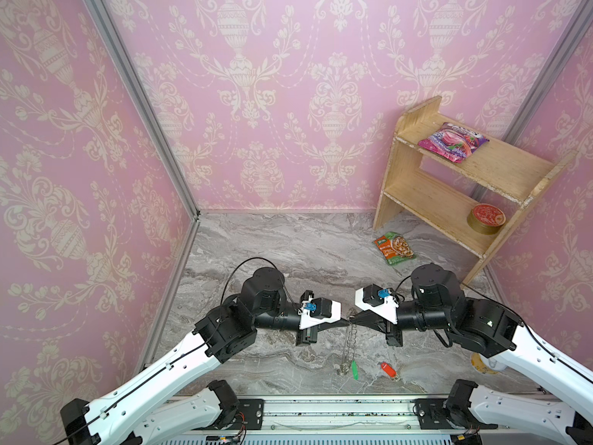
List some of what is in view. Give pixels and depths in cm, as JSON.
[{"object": "green orange snack packet", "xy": [393, 247], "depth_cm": 109.5}, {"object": "pink snack bag", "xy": [453, 143], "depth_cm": 76.3}, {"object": "wooden shelf", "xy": [446, 176], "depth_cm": 108.0}, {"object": "red round tin", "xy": [485, 219], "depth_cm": 86.3}]
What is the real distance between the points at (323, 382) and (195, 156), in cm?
89.9
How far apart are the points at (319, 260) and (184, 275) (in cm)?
49.6
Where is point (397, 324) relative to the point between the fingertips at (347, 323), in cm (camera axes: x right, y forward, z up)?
9.1, -4.7, 1.2
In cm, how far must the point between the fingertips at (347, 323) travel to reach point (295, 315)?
11.9
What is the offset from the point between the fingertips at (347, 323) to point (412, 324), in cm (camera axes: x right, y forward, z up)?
11.5, -5.9, 1.6
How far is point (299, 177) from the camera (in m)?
1.140
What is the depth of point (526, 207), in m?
0.661
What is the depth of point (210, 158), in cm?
107.2
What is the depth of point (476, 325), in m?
0.452
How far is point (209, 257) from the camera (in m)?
1.081
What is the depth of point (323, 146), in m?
1.038
